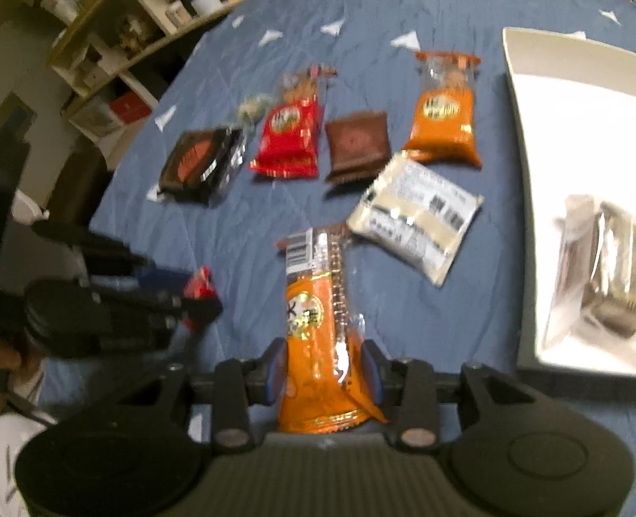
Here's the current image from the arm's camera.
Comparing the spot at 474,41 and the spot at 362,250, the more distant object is the spot at 474,41.
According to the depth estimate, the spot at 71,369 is 279 millimeters from the camera.
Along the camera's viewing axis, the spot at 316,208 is 234 millimeters out.
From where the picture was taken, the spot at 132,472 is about 39 millimeters away.
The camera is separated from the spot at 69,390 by 267 millimeters.
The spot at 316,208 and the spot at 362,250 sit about 52 millimeters from each other.
